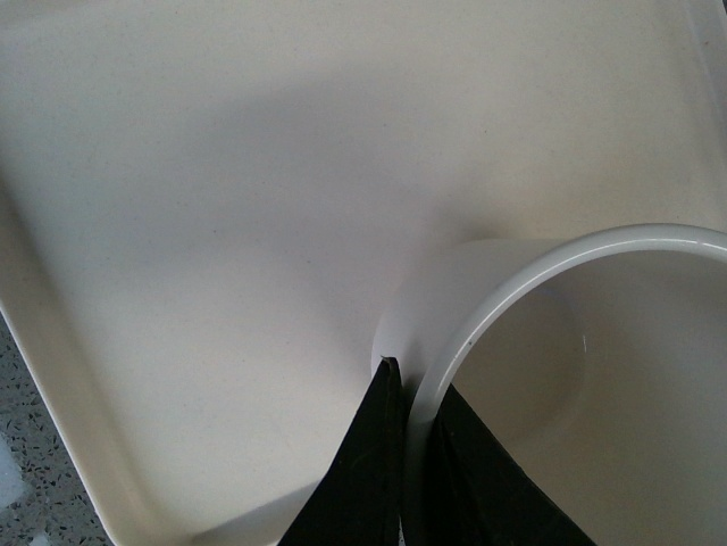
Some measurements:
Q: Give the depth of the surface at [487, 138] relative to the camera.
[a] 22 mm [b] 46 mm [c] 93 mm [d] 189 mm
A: d
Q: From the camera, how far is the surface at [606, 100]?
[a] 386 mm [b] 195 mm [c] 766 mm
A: b
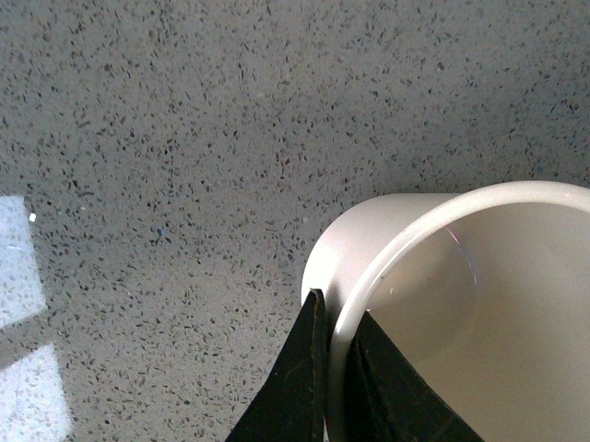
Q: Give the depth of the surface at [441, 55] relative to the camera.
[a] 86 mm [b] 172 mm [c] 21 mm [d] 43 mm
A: b
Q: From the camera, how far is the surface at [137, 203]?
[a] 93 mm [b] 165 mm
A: b
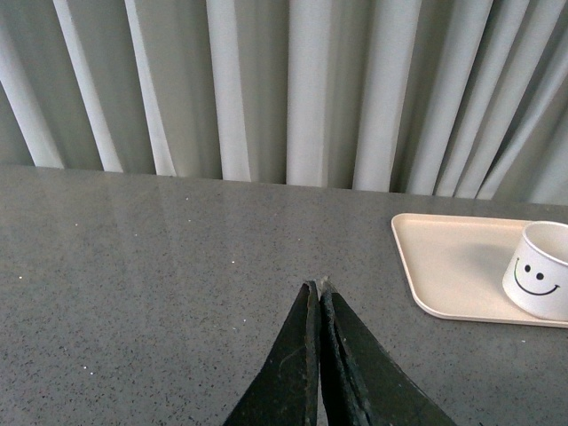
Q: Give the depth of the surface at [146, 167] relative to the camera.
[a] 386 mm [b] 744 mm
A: b
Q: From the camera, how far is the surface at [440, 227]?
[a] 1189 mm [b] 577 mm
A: b
